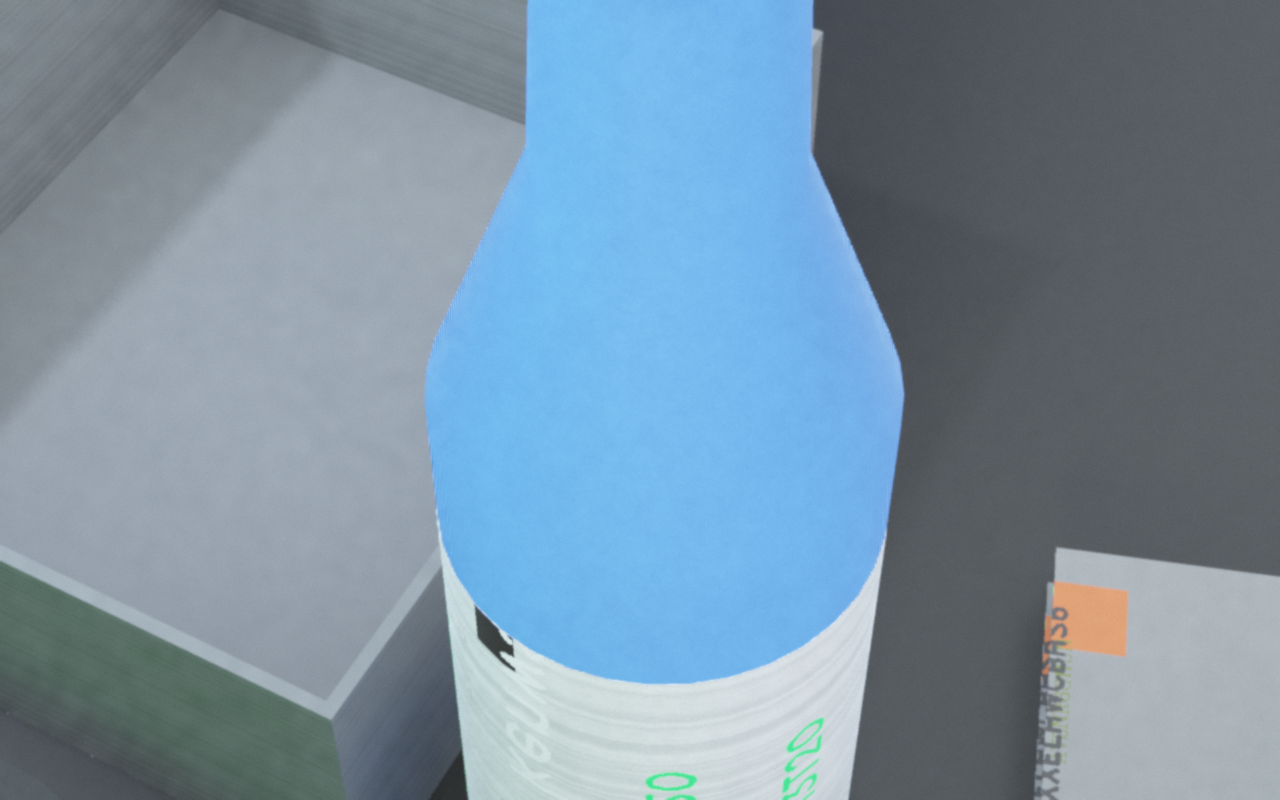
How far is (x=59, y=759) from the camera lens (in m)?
0.414

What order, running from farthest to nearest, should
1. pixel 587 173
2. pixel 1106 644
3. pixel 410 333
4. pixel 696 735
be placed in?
pixel 410 333 → pixel 1106 644 → pixel 696 735 → pixel 587 173

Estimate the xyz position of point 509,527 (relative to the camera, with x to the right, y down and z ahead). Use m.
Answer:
(-0.016, 0.015, 0.275)

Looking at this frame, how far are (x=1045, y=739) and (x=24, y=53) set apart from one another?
246mm

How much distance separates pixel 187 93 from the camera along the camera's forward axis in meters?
0.518

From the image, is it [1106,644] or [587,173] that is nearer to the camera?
[587,173]

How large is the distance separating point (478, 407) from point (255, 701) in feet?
0.356

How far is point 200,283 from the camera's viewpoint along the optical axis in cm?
48.2

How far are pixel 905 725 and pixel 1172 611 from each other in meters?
0.053

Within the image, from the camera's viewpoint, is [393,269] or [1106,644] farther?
[393,269]

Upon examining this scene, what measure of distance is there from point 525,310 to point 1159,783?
18.6 centimetres

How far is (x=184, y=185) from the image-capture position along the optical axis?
0.500 meters

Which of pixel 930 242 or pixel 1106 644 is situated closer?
pixel 1106 644

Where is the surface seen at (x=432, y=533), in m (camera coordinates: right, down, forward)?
(-0.040, 0.025, 0.441)

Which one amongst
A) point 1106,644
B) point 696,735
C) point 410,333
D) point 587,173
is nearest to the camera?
point 587,173

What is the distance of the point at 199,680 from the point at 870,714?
12.4 centimetres

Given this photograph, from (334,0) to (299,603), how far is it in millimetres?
151

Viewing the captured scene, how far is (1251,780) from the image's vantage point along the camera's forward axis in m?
0.397

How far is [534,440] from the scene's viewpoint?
0.267 metres

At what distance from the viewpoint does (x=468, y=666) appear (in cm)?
31.4

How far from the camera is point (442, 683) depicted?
15.45 inches

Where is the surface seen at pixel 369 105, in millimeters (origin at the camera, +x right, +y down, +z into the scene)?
(-60, -66, 515)

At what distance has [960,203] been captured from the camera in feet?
1.643
